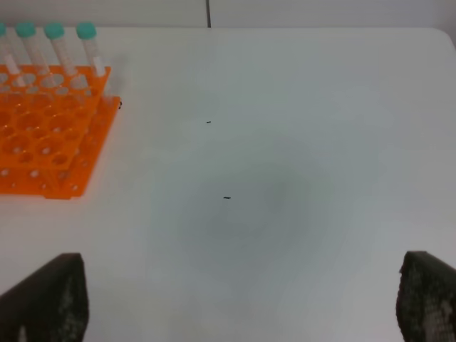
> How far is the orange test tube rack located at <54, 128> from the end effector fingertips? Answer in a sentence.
The orange test tube rack located at <54, 128> sits 0.421 m from the gripper's fingertips.
